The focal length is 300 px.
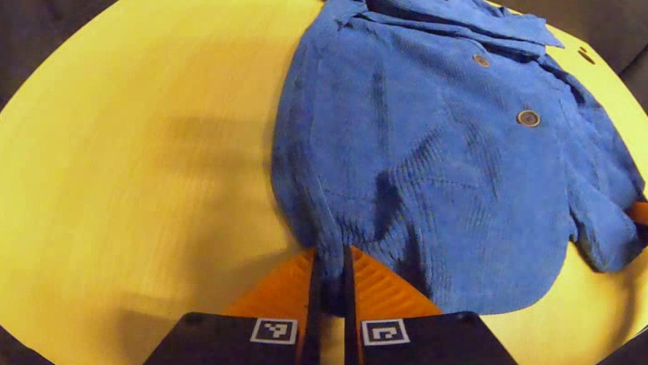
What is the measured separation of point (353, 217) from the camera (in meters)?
0.162

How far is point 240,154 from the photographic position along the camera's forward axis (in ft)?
0.624

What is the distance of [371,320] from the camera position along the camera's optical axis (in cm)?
8.2

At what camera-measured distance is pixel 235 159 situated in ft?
0.616

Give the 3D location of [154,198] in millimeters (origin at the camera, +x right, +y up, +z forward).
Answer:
(-110, -15, 167)

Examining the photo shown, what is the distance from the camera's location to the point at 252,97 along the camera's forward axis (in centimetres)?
21.8

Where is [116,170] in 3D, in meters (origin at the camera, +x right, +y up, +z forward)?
(-0.152, 0.005, 0.174)

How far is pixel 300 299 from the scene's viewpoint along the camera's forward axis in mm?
103

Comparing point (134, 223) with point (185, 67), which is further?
point (185, 67)

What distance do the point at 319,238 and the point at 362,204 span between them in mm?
36

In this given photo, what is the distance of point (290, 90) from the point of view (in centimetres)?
21.2

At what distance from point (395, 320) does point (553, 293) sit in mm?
160

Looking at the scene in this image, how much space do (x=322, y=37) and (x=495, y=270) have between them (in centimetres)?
27.1

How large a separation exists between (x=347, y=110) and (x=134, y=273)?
194 millimetres

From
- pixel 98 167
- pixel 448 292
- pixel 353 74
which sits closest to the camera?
pixel 448 292

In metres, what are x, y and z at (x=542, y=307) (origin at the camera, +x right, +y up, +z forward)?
(0.147, -0.104, 0.141)

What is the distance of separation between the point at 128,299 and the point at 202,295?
1.99 inches

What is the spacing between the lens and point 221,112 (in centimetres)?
20.8

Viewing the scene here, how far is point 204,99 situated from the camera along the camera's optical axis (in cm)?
21.5

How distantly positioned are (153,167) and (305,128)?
0.113m

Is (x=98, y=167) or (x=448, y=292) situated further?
(x=98, y=167)

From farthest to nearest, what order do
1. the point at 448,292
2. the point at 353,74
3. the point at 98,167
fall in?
the point at 353,74, the point at 98,167, the point at 448,292

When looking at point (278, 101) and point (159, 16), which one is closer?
point (278, 101)
